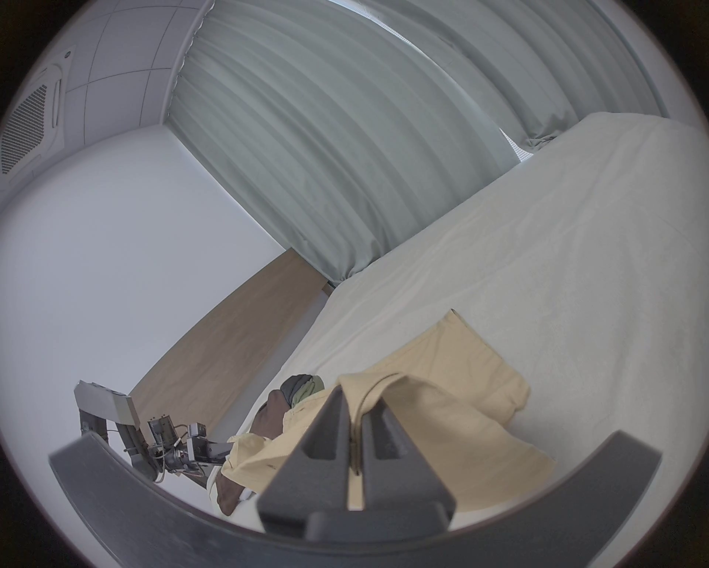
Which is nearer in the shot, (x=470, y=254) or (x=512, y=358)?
(x=512, y=358)

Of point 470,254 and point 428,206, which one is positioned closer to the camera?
point 470,254

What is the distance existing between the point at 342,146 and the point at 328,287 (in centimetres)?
97.6

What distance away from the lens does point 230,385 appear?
768 mm

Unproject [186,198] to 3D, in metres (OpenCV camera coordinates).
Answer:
(-1.234, -0.639, 1.057)

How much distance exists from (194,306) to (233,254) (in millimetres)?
437

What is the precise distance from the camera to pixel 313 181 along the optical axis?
109.6 cm

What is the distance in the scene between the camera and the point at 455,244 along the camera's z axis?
22.71 inches

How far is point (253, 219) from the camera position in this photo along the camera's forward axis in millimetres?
1384

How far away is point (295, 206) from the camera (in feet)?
4.092

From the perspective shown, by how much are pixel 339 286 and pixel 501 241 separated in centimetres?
114.9

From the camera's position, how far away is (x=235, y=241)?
3.968ft

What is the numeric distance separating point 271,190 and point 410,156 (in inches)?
37.36

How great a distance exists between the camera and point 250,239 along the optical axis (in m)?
1.294

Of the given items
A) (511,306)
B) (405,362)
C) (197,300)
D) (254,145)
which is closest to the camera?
(511,306)

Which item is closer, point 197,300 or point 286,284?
point 197,300

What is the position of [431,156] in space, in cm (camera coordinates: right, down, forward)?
(38.6, -63.8, 80.2)

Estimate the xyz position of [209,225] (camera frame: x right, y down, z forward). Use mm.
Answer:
(-1011, -421, 1117)

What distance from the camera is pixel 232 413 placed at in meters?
0.704

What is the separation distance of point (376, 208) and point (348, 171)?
271mm

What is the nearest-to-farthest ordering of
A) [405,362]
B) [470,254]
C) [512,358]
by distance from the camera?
[512,358] < [405,362] < [470,254]

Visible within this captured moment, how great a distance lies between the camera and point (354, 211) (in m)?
1.110

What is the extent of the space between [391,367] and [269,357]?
2.724 feet
